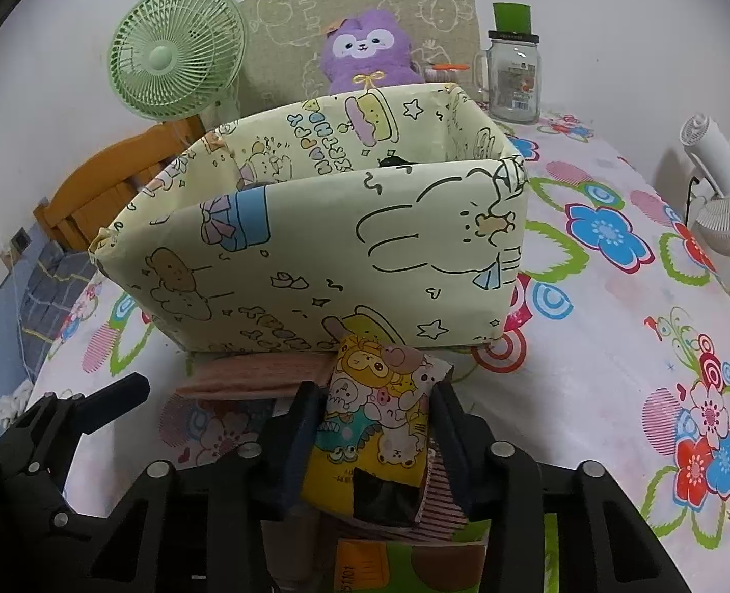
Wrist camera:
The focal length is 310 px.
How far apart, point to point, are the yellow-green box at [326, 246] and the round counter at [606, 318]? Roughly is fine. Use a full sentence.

The yellow-green box at [326, 246] and the round counter at [606, 318] sit about 16cm from each other.

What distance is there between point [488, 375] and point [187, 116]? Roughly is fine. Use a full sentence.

The straight-line distance between point [488, 375] and point [187, 116] is 48cm.

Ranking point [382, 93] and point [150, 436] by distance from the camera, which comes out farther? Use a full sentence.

Comparing point [150, 436] and point [382, 93], the more distant object is point [382, 93].

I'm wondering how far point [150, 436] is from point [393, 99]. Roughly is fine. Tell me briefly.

Straight-line distance, point [393, 99] to point [150, 436]: 27cm.

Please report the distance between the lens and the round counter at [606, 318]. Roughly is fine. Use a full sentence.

The round counter at [606, 318] lies at roughly 14cm from the camera.

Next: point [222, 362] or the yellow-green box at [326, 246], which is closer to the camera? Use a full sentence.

The nearer to the camera, of point [222, 362] and the yellow-green box at [326, 246], is the yellow-green box at [326, 246].

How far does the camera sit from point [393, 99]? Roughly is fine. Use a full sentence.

Measured from the camera, point [393, 99] is 19cm away.

